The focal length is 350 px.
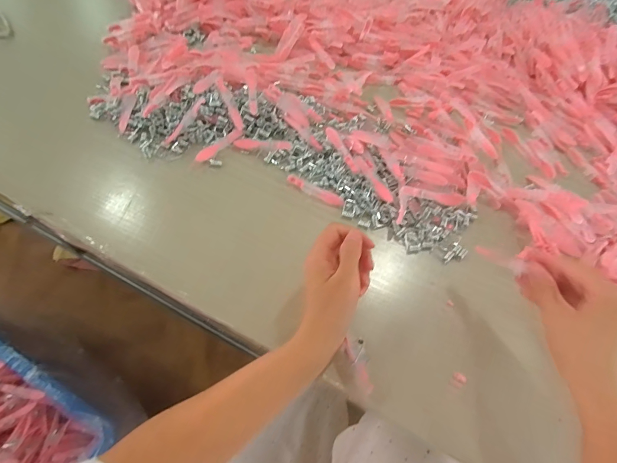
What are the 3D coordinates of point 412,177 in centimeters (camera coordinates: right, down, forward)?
(13.5, -7.0, 45.0)

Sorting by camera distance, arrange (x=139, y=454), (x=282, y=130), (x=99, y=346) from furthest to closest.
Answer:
(x=99, y=346) > (x=282, y=130) > (x=139, y=454)

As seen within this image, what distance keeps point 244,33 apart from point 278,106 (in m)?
0.216

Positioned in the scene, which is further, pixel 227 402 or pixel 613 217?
pixel 613 217

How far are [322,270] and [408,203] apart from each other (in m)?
0.173

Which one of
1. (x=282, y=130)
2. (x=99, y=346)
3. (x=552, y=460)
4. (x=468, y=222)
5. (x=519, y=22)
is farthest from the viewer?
(x=99, y=346)

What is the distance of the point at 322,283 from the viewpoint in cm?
30.5

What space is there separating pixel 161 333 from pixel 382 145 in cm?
90.4

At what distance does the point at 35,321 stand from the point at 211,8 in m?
1.024

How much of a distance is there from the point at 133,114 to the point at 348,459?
0.510 metres

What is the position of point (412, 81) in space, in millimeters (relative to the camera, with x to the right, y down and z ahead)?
(167, -243, 562)

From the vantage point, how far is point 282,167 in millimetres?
465

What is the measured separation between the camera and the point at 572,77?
0.554 meters

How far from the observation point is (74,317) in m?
1.078

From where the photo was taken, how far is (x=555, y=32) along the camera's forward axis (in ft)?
1.954

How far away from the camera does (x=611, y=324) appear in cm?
25.3

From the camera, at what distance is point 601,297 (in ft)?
0.853

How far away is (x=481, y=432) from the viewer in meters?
0.313

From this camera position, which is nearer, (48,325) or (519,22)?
(519,22)

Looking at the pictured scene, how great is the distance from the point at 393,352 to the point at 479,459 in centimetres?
11.2

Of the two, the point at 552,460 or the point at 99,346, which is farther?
the point at 99,346

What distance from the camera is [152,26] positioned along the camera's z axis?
573mm

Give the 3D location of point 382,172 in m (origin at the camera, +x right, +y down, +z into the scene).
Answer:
(0.098, -0.079, 0.466)
